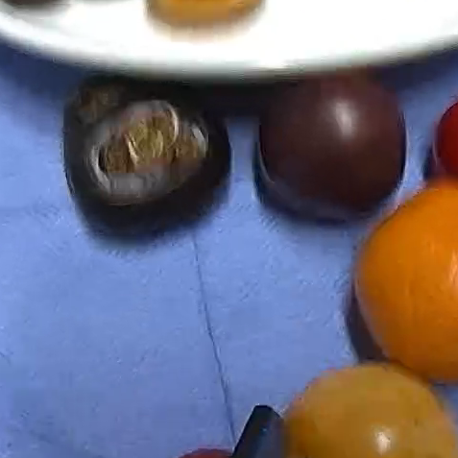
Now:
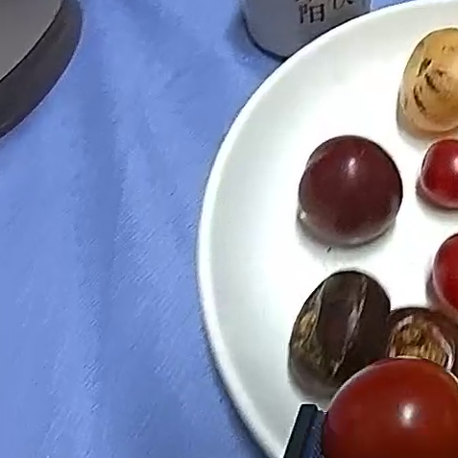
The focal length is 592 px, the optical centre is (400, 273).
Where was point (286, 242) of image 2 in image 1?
out of view
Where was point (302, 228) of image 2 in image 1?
out of view
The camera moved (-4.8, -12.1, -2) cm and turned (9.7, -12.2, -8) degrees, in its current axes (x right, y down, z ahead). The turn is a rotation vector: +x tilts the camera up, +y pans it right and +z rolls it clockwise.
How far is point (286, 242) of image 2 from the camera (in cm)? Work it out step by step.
Match in image 1: out of view, so can't triangulate
Depth by eye ≈ 22.8 cm
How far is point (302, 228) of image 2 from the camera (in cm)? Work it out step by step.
Match in image 1: out of view, so can't triangulate
Depth by eye ≈ 23.3 cm
